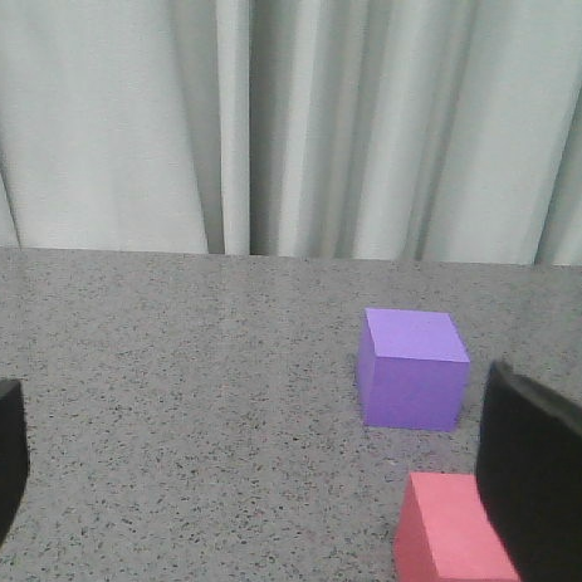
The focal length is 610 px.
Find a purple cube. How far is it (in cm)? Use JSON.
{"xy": [412, 355], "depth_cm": 40.1}
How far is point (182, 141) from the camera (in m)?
0.603
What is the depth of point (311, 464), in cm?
39.3
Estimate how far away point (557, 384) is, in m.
0.479
